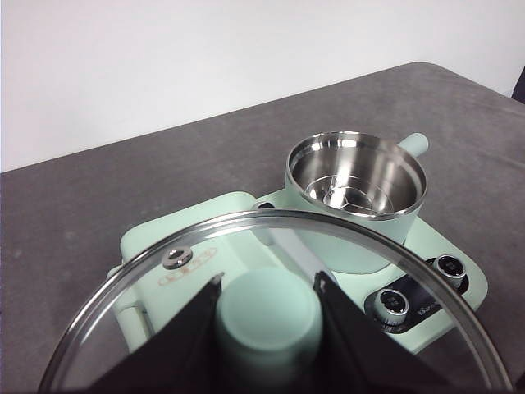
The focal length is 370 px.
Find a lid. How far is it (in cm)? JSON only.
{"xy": [235, 289], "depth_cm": 10.5}
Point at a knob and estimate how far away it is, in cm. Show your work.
Position in the image: (390, 304)
Opposite edges: (391, 289), (391, 325)
Size in pixels = 325 - 289 = 36 px
True size ≈ 3.5 cm
Distance from the camera = focal length · true size / size in pixels = 370 · 3.5 / 36 = 36.0 cm
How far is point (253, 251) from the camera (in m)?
0.218
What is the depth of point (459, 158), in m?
0.691
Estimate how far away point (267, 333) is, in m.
0.093
